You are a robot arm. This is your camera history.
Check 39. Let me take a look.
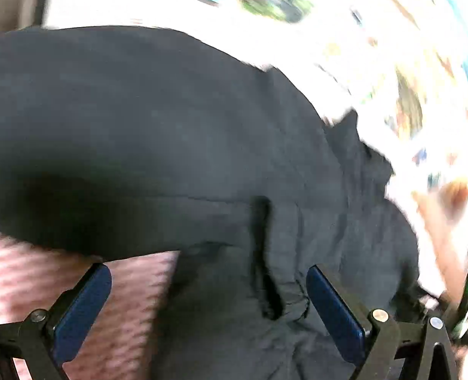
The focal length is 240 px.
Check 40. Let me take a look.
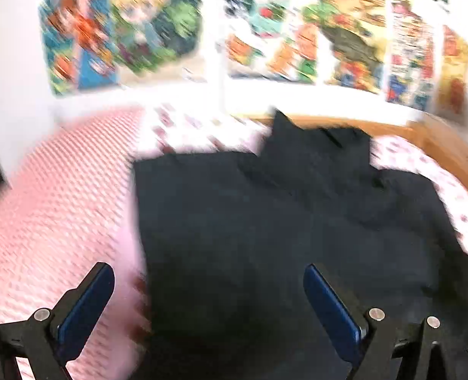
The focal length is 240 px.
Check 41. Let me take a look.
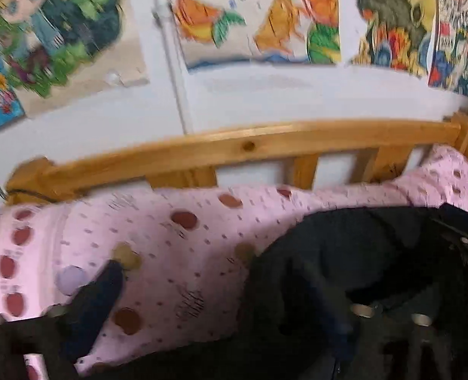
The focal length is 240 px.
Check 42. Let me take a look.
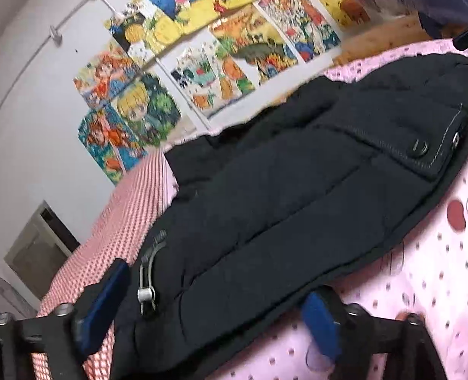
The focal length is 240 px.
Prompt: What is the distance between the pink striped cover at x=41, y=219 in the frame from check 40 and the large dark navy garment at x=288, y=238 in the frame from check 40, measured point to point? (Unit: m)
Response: Somewhere around 0.240 m.

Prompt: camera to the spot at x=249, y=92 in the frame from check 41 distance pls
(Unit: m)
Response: Depth: 0.357 m.

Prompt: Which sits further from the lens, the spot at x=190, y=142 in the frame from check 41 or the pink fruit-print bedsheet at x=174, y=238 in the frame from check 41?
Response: The spot at x=190, y=142 in the frame from check 41 is deeper.

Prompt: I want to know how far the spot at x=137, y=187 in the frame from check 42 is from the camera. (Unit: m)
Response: Depth: 0.533 m.

